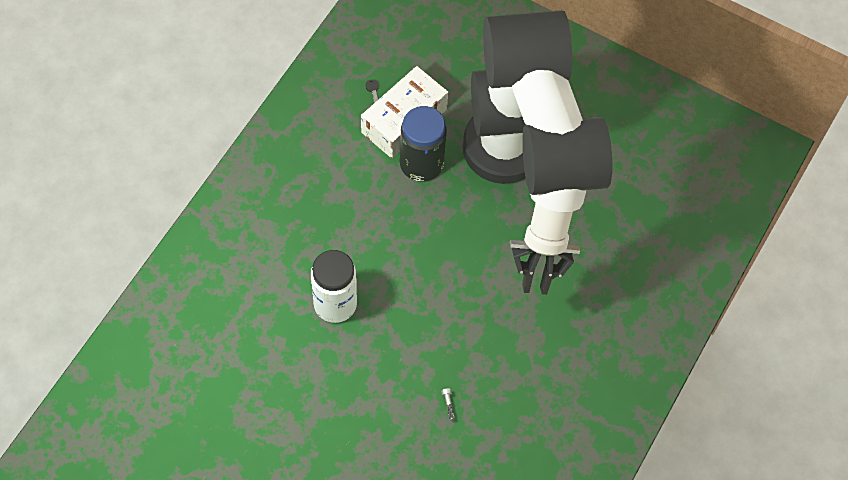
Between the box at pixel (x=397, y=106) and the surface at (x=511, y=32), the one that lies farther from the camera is the box at pixel (x=397, y=106).
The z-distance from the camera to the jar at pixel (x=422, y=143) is 7.4 feet.
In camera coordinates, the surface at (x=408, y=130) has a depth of 7.5 feet.
